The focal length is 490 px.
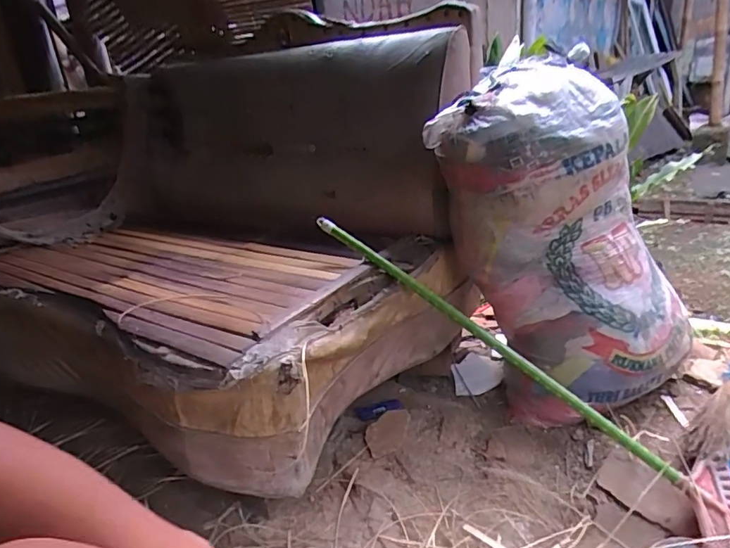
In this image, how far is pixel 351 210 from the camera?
3.871 feet

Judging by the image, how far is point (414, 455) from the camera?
944mm

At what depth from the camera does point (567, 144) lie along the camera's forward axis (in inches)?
32.17

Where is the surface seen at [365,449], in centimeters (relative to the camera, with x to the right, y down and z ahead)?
(0.0, 34.0, 96.0)

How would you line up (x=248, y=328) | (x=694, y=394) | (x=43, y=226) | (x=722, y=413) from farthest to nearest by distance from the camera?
(x=43, y=226), (x=694, y=394), (x=722, y=413), (x=248, y=328)

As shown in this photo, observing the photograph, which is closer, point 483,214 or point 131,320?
point 131,320

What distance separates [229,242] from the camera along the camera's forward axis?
1.21 m

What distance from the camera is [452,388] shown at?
117.1 centimetres

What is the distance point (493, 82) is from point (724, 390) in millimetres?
764

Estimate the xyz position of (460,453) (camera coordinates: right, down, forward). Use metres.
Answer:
(0.183, 0.346, 0.954)

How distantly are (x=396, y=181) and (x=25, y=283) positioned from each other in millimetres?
808

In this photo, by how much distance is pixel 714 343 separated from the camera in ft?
4.61

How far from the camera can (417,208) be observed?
109.1 centimetres

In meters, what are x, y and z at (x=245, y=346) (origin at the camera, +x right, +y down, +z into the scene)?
(-0.174, 0.105, 0.720)

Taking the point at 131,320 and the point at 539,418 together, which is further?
the point at 539,418

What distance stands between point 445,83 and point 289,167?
1.410 ft

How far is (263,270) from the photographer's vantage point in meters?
1.02

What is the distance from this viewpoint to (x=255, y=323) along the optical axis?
77.3 cm

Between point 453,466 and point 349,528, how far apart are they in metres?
0.23

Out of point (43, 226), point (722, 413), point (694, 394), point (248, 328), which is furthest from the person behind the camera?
point (43, 226)

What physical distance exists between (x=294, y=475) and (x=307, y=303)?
0.874 ft

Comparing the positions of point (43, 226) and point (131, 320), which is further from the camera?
point (43, 226)

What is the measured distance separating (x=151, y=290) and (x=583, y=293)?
0.82 meters
